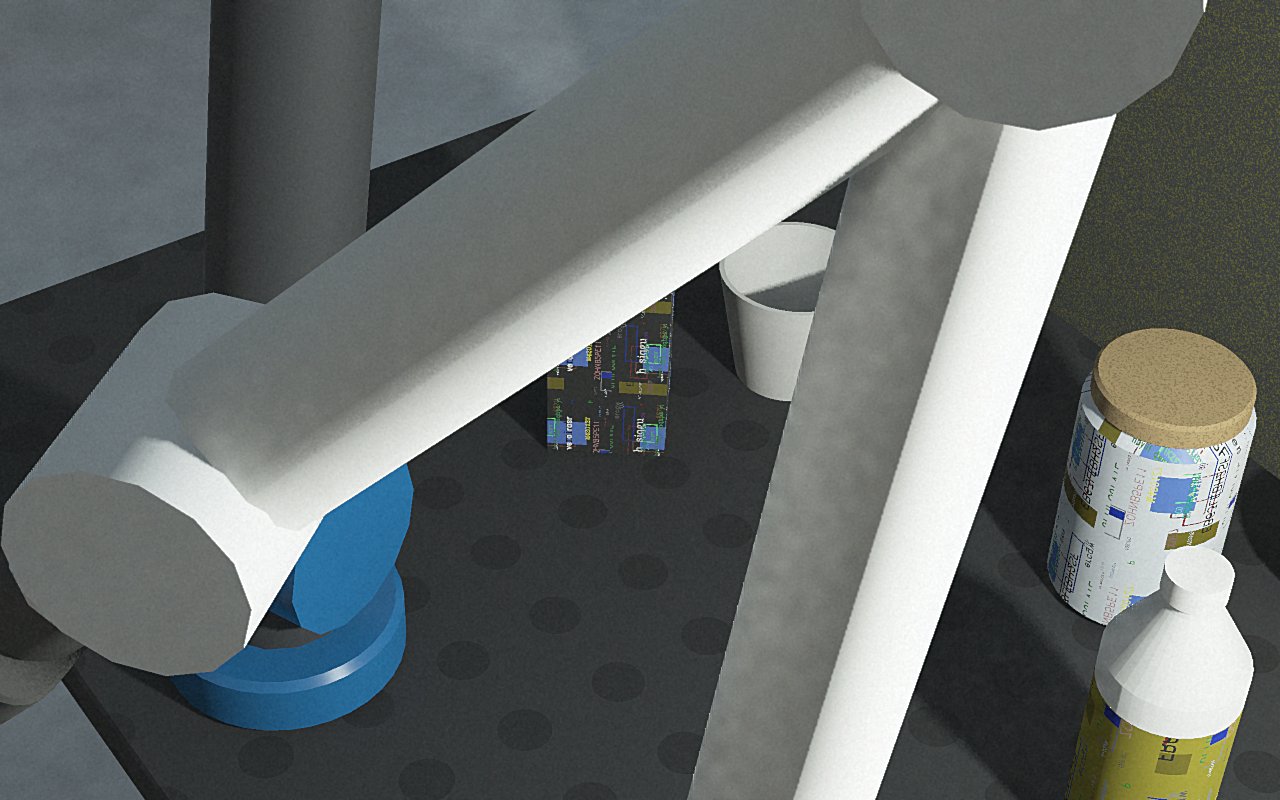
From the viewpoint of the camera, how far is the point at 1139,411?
1.113 m

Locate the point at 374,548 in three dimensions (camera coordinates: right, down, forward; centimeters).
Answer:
(-13.0, 7.3, 110.9)

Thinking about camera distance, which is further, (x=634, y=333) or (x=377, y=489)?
(x=634, y=333)

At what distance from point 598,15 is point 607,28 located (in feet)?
0.107

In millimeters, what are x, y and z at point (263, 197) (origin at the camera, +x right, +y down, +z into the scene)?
(-164, -88, 983)

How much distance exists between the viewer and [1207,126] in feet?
4.782

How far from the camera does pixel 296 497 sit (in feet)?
1.940

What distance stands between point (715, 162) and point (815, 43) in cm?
3.7

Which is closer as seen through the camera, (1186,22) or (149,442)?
(1186,22)

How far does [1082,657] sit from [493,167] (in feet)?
2.366

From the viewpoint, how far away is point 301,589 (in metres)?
1.062

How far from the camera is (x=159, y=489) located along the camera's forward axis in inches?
22.64

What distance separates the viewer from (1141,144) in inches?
59.62

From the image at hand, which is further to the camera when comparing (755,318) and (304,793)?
(755,318)

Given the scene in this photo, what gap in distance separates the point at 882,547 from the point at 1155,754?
1.533 feet

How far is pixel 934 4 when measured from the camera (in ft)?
1.556

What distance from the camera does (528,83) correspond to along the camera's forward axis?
8.868 feet

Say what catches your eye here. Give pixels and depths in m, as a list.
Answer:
- jar (1149,465): 1.119 m
